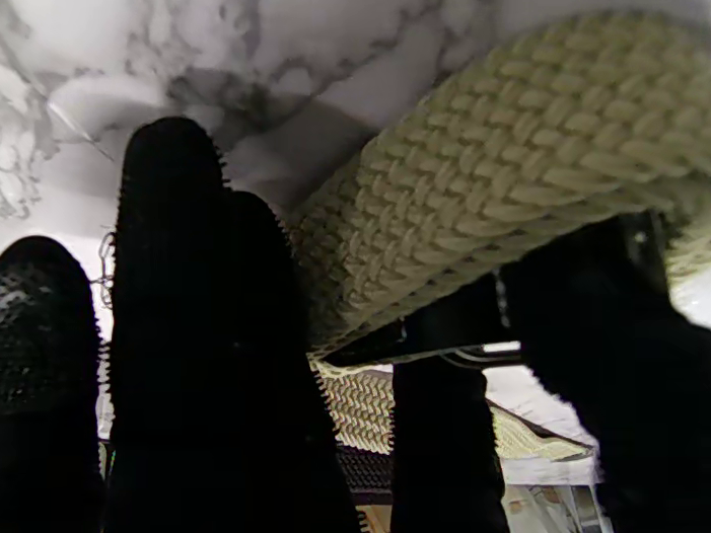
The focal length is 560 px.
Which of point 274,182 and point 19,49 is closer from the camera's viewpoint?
point 19,49

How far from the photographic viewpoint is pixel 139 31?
0.084 meters

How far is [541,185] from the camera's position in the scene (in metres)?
0.080

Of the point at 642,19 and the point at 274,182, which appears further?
the point at 274,182

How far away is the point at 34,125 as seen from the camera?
3.84 inches

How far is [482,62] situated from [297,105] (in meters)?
0.033

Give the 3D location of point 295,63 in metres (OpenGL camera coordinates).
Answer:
(-0.010, 0.034, -0.094)

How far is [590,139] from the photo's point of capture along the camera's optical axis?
0.080 meters

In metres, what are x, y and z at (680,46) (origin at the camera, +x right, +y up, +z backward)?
(0.048, 0.033, -0.089)

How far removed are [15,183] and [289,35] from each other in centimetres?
6.8

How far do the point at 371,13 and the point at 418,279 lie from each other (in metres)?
0.042

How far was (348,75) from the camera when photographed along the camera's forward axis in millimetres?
97

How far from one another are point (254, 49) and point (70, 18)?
0.093 ft

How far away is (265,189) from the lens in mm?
124

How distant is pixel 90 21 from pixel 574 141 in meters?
0.073

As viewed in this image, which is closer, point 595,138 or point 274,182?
point 595,138

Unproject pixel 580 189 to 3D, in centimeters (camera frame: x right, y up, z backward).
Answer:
(3.0, 1.0, -7.9)

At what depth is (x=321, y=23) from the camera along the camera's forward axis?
0.287ft

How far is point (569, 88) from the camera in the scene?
0.271 feet

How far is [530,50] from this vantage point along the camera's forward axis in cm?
8.8

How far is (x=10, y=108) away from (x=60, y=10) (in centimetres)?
2.5
